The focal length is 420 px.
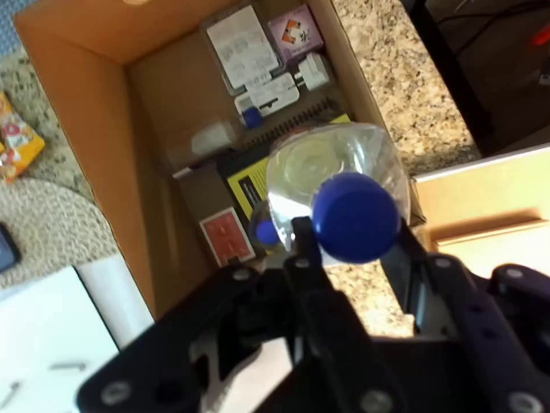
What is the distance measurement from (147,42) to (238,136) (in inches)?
7.85

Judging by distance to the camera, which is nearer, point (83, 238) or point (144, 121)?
point (83, 238)

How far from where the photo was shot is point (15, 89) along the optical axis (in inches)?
24.44

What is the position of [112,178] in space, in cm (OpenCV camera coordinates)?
(-19.9, -3.4, 51.7)

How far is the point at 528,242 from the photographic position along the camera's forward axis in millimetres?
624

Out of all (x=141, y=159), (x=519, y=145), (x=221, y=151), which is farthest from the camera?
(x=519, y=145)

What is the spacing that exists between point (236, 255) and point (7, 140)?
37.7cm

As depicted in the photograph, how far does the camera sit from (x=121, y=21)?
55.7 cm

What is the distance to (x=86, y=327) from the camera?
633 millimetres

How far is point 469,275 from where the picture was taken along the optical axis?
12.4 cm

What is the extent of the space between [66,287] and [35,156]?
19.9cm

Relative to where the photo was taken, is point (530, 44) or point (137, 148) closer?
point (137, 148)

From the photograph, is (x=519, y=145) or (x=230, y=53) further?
(x=519, y=145)

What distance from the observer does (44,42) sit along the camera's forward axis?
494 millimetres

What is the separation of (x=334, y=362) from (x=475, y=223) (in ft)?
2.130

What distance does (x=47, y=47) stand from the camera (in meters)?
0.495

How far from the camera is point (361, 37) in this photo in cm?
65.0

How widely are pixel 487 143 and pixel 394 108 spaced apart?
94.0 cm

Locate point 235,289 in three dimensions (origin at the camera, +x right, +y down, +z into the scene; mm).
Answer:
(-11, 22, 113)

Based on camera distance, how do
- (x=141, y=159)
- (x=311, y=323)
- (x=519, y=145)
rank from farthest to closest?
(x=519, y=145) → (x=141, y=159) → (x=311, y=323)

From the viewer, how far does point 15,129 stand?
607 mm

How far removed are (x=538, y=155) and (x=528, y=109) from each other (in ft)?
3.036

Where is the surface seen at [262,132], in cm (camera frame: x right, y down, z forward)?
(-2.0, -12.0, 67.9)
